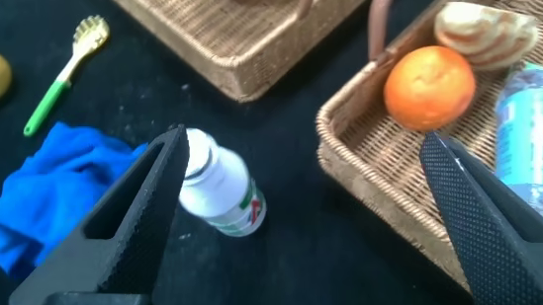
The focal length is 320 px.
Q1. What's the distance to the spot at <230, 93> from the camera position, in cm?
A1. 36.4 cm or so.

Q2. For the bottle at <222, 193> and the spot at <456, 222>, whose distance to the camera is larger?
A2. The bottle at <222, 193>.

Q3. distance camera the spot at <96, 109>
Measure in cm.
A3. Looks like 39.4 cm.

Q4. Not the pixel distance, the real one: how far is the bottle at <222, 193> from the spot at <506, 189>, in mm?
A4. I get 157 mm.

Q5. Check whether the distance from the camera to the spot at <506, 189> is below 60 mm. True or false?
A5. False.

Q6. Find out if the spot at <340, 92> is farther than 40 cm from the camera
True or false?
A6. False.

